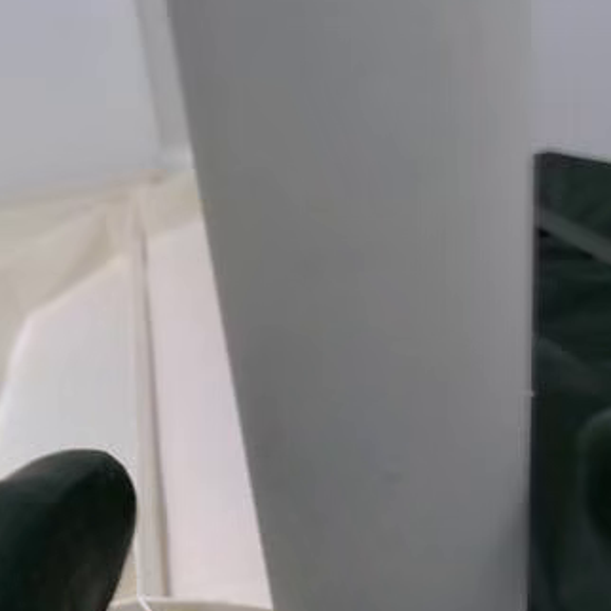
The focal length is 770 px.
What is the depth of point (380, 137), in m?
0.06
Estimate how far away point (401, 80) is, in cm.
6.2
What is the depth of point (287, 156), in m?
0.06
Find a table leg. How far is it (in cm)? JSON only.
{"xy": [365, 336], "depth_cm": 7.1}
